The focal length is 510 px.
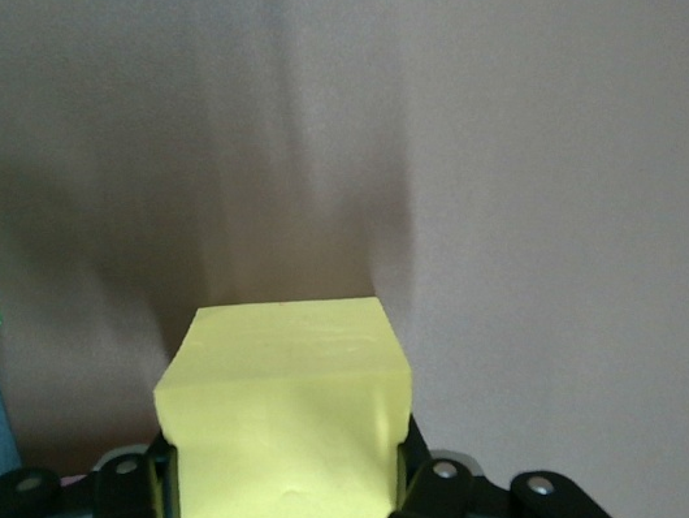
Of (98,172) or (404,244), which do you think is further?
(404,244)

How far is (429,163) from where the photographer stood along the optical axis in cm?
16.5

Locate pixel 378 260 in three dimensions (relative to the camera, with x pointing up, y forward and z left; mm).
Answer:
(-1, 172, -12)

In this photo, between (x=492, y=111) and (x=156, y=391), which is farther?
(x=492, y=111)

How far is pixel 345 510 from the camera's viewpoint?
132 mm

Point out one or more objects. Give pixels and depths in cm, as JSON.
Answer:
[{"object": "yellow cube", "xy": [285, 413], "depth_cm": 12.4}]

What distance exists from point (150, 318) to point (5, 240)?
0.05 meters

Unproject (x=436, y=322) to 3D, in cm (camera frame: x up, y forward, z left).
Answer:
(-2.2, 18.2, -3.3)

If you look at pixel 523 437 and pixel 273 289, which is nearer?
pixel 273 289

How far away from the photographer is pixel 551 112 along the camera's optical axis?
0.17m

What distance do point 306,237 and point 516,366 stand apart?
0.311ft

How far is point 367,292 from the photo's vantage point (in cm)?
17.5

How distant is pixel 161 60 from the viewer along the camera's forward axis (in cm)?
14.4

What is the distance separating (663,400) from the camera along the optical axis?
0.21 m

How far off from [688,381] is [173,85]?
8.76 inches

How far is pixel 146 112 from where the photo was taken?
14.8cm

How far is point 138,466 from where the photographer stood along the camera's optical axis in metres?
0.11

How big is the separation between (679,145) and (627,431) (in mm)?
115
